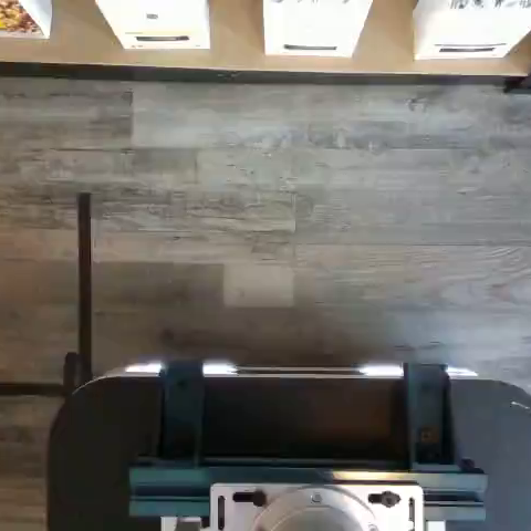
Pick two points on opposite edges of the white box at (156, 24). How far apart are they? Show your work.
Actual size ≈ 12.4 cm
Edges: (110, 24), (208, 24)
Apparent size = 208 − 110 = 98 px
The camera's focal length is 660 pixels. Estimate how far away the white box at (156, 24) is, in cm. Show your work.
Distance = focal length × actual size ÷ apparent size = 660 × 12.4 ÷ 98 = 83.5 cm
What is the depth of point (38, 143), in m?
1.01
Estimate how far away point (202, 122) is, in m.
1.00
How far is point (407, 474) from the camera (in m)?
0.59
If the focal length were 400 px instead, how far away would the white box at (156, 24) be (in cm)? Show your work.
Distance = focal length × actual size ÷ apparent size = 400 × 12.4 ÷ 98 = 50.6 cm
